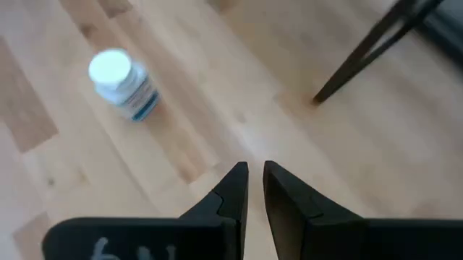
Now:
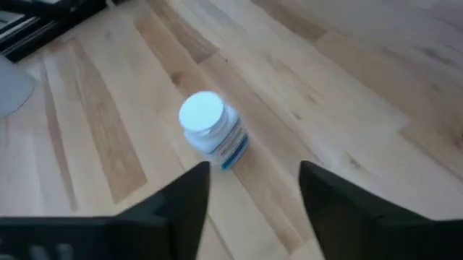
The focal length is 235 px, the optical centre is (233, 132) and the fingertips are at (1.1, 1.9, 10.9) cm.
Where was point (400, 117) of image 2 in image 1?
[276, 85]
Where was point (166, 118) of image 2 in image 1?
[74, 70]
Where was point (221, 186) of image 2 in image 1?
[133, 136]
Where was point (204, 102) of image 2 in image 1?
[112, 61]
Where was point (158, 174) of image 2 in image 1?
[70, 125]
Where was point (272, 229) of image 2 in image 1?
[174, 169]
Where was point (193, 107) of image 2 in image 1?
[103, 66]
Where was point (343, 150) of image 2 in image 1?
[234, 108]
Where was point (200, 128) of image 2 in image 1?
[109, 83]
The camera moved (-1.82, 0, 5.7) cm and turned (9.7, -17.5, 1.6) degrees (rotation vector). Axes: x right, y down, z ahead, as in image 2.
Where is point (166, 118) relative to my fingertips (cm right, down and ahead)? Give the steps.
Same point in image 1: (74, 70)
Lens distortion: small
Corrected for the turn = (74, 70) rotated by (-9.7, 17.5, -1.6) degrees = (165, 120)
Shift in y = 120 - 118 = 2 px, too small to triangulate
Depth by eye ~ 31.0 cm
Right of the camera = (x - centre x) * depth / focal length = (166 - 233) * 31.0 / 235 = -8.8 cm
Down from the camera = (y - centre y) * depth / focal length = (118 - 132) * 31.0 / 235 = -1.8 cm
From the fingertips = (right, down, depth) - fingertips = (-8.8, -1.8, 31.0) - (1.1, 1.9, 10.9) = (-9.9, -3.7, 20.1) cm
Would closing now pinch that exact spot? no
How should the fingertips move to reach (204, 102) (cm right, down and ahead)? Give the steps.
Same point in image 1: (112, 61)
Lens distortion: small
Corrected for the turn = (112, 61) rotated by (-9.7, 17.5, -1.6) degrees = (194, 110)
Shift in x = 194 - 204 = -10 px
Pixels from centre = 194 - 233 = -39 px
Depth = (focal length * move right - pixels from centre * move ahead) / shift = (235 * (-1.82) - (-39) * 5.7) / (-10) = (-427.7 - (-222.3)) / (-10) = -205.4 / (-10) = 20.5 cm
Right of the camera = (x - centre x) * depth / focal length = (204 - 233) * 20.5 / 235 = -2.5 cm
Down from the camera = (y - centre y) * depth / focal length = (102 - 132) * 20.5 / 235 = -2.6 cm
From the fingertips = (right, down, depth) - fingertips = (-2.5, -2.6, 20.5) - (1.1, 1.9, 10.9) = (-3.6, -4.5, 9.6) cm
Would closing now pinch that exact spot? no
